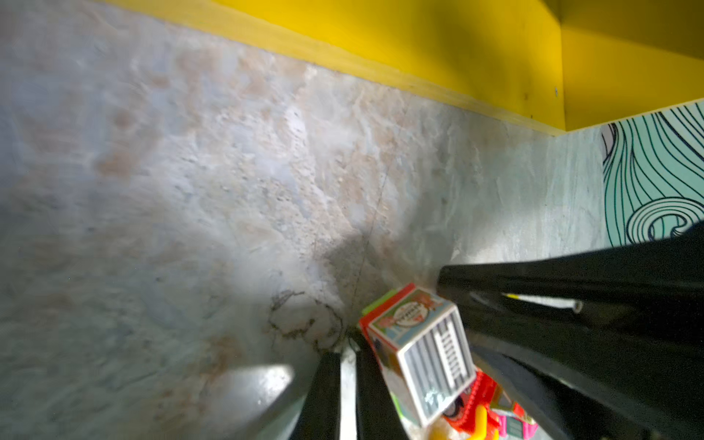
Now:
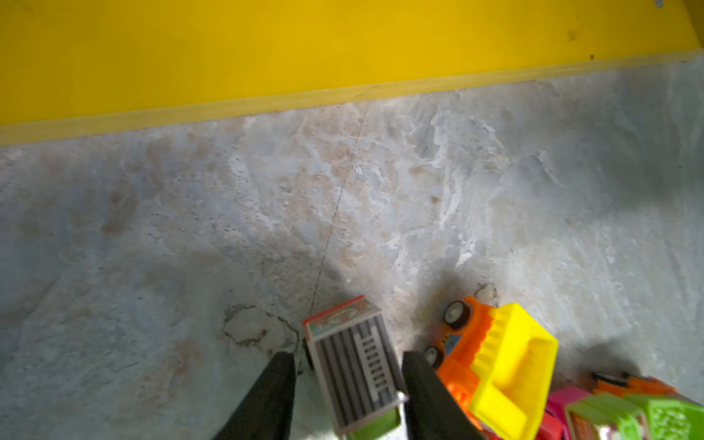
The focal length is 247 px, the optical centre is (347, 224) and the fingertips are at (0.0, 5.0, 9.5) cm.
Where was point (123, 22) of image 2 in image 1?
out of view
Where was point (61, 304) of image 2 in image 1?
[4, 289]
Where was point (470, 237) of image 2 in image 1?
[460, 238]
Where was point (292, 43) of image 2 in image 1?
out of view
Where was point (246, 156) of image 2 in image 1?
[305, 113]
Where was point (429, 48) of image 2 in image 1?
[459, 65]
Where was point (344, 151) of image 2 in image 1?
[390, 139]
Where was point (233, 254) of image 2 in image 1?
[285, 230]
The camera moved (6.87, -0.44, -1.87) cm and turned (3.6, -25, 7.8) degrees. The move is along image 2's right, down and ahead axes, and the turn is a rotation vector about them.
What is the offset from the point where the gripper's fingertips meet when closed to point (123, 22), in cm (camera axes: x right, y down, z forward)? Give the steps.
In image 1: out of view, so can't triangulate
Depth by eye ≈ 10.5 cm
Right of the camera ≈ -9.5 cm
Down from the camera ≈ -8.1 cm
Offset = (right, down, depth) − fingertips = (-9.5, -8.1, 10.5) − (0.0, 5.0, 9.5) = (-9.5, -13.1, 1.0) cm
Between the fingers? no
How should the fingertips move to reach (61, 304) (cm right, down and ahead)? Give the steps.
In image 1: (4, 289)
Lens distortion: small
Without the rotation = (4, 289) rotated by (-3.6, 25, -7.8) degrees = (213, 307)
Parallax in x = 213 − 61 = 152 px
Pixels from centre = 213 − 347 = -134 px
Depth = (focal length × move right − pixels from centre × move ahead) / parallax = (247 × 6.87 − (-134) × (-1.87)) / 152 = (1696.89 − 250.58) / 152 = 1446.31 / 152 = 9.5 cm
Right of the camera ≈ -11.1 cm
Down from the camera ≈ 2.9 cm
Offset = (right, down, depth) − fingertips = (-11.1, 2.9, 9.5) − (0.0, 5.0, 9.5) = (-11.1, -2.1, 0.0) cm
Between the fingers? no
